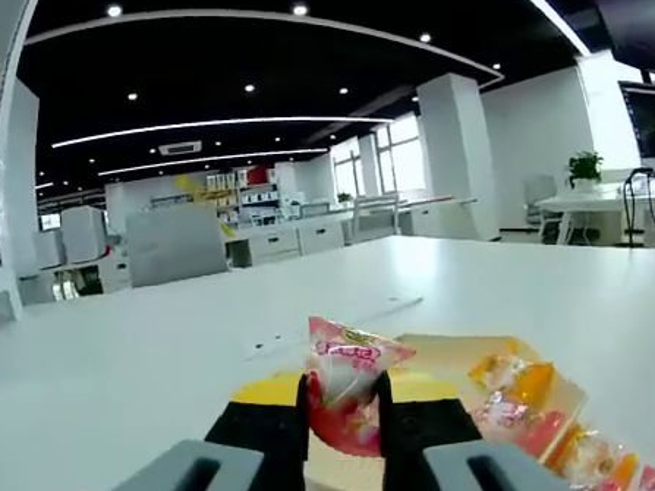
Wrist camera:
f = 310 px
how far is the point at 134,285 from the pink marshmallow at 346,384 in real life Roughly 54.2 in in a straight line.
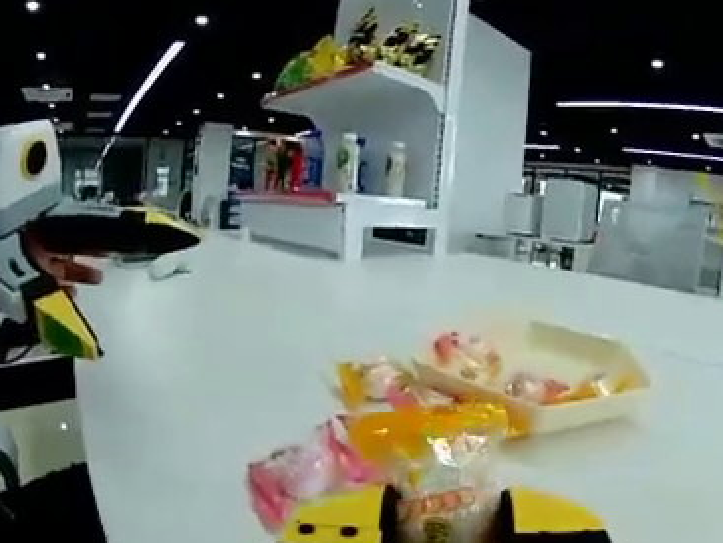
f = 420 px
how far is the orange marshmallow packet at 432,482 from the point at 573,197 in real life Roughly 104.4 in in a straight line.
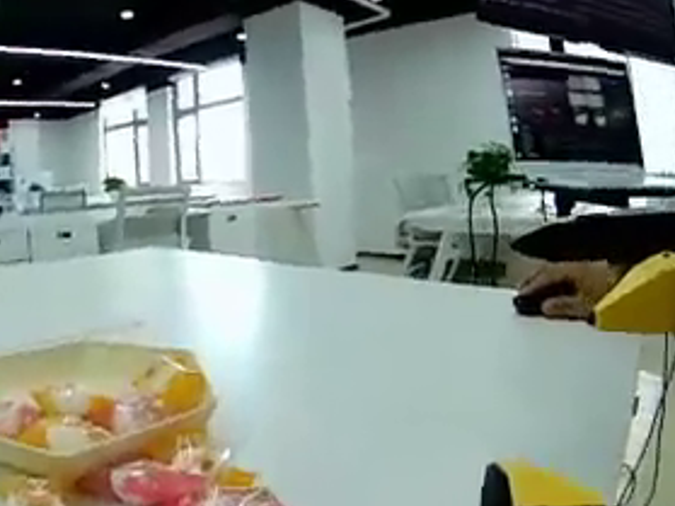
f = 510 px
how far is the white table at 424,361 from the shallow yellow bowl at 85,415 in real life Roughly 12.4 in in a straight line.
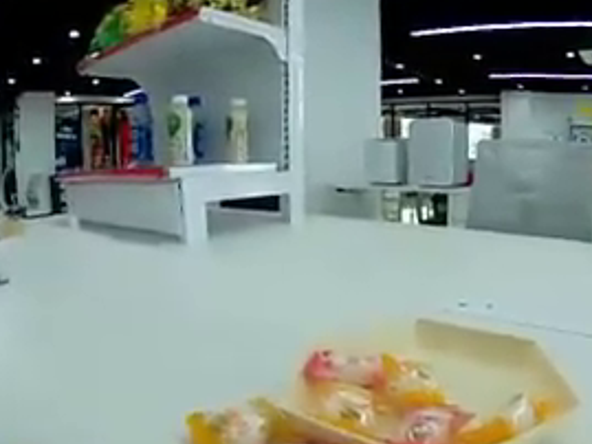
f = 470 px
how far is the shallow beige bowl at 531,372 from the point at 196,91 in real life Roughly 49.3 in in a straight line.
